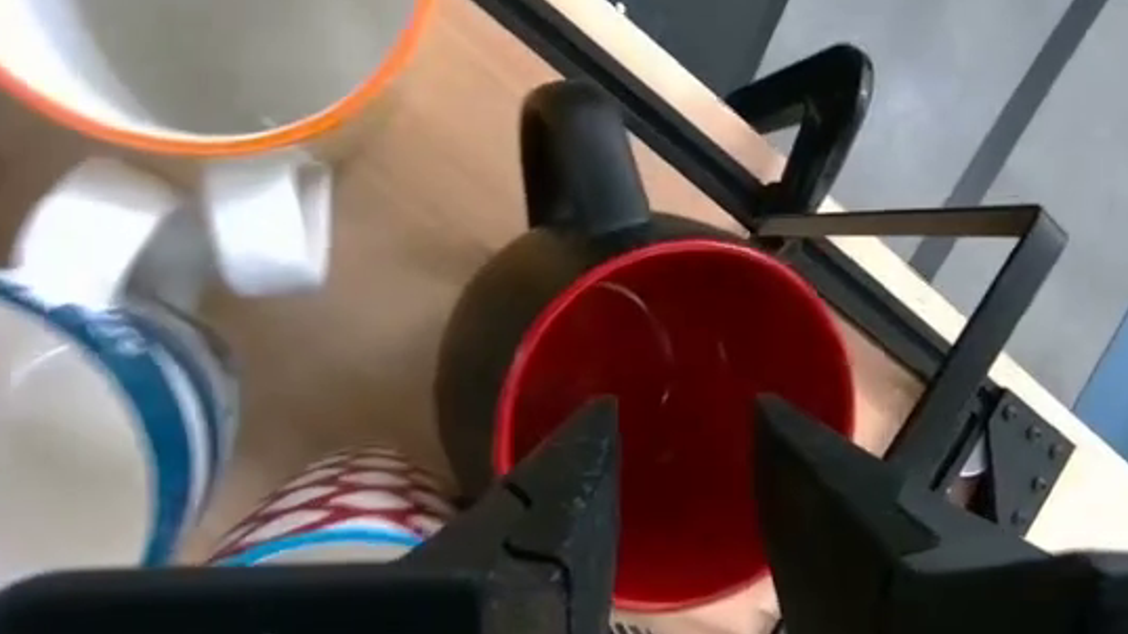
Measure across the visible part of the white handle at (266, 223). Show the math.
Physical size ≈ 2.4 cm
Edge pixels: (209, 223), (328, 223)
Apparent size = 328 − 209 = 119 px
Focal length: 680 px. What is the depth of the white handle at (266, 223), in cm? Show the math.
Distance from the camera = focal length × physical size / apparent size = 680 × 2.4 / 119 = 13.7 cm
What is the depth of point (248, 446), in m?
0.223
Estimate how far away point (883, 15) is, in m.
1.252
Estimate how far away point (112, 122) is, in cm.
12.3
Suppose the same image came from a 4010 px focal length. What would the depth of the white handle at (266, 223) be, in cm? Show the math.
Distance from the camera = focal length × physical size / apparent size = 4010 × 2.4 / 119 = 80.9 cm
